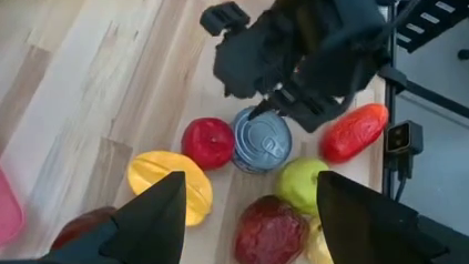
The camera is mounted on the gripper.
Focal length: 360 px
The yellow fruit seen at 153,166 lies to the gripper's left.
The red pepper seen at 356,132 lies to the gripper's right.
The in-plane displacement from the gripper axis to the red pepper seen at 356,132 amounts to 17.2 centimetres right and 12.4 centimetres down.
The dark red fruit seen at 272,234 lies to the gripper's right.
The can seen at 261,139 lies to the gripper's right.
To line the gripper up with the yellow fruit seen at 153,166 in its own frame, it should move 8.8 centimetres left and 12.2 centimetres down.
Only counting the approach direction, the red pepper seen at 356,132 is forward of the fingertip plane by 36.6 centimetres.
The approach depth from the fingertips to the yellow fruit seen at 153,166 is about 25.6 centimetres.
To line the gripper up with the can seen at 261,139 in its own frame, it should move 3.7 centimetres right and 12.3 centimetres down.
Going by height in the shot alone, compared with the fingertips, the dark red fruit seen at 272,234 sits lower.
